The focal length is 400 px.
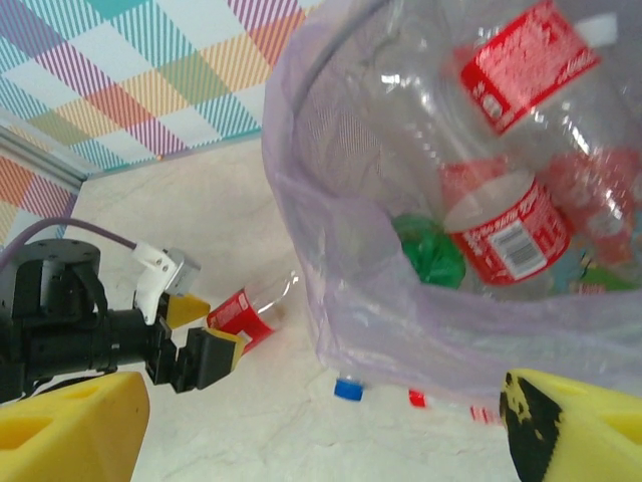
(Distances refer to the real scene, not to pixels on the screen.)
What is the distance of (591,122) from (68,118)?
83.2 cm

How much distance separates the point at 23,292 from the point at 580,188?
40.6 cm

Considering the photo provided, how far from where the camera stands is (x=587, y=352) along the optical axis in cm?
13.4

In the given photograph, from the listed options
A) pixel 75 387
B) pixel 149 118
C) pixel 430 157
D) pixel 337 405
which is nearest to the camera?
pixel 75 387

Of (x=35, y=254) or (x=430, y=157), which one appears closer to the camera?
(x=430, y=157)

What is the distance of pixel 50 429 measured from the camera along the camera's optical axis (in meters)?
0.066

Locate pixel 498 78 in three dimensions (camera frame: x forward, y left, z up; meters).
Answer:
(0.218, -0.102, 0.091)

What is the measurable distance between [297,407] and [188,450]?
169 mm

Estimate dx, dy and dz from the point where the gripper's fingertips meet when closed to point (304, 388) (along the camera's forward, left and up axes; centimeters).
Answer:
(38.7, 1.6, -14.3)

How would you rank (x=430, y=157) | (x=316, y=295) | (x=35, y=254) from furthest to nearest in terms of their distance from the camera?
(x=35, y=254)
(x=430, y=157)
(x=316, y=295)

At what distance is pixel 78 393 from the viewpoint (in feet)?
0.263

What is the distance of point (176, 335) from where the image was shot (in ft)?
1.920

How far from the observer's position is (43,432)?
6.5 cm

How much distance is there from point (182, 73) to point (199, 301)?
1.200 feet

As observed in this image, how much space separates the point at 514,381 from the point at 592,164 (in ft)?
0.616

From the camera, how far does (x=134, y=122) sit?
0.735 m

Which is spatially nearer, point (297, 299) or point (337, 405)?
point (337, 405)

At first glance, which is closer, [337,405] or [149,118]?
[337,405]

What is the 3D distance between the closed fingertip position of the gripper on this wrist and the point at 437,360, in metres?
0.081

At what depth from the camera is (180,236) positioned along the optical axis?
68.2 centimetres

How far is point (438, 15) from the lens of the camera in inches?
11.05

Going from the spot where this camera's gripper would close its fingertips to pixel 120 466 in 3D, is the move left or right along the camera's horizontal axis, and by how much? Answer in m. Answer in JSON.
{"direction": "left", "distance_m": 0.043}

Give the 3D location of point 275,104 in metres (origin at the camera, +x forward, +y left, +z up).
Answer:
(0.231, 0.024, 0.080)

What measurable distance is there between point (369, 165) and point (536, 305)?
0.216m

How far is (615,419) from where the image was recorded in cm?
6.8

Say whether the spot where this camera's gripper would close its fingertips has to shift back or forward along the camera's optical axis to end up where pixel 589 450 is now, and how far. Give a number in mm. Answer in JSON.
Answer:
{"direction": "back", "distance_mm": 29}

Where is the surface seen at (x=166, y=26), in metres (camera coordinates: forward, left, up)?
(0.542, 0.209, 0.299)
